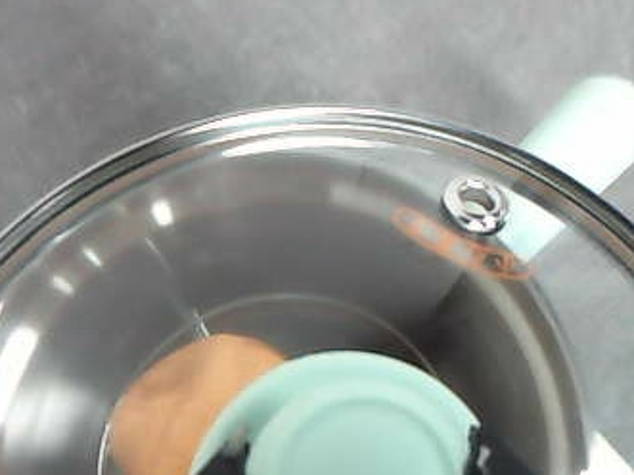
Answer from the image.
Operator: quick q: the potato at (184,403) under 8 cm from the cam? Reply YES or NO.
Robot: NO
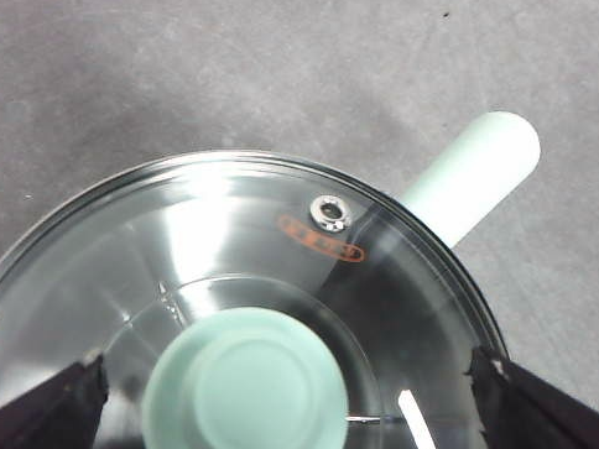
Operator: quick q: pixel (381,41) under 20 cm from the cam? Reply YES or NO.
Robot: NO
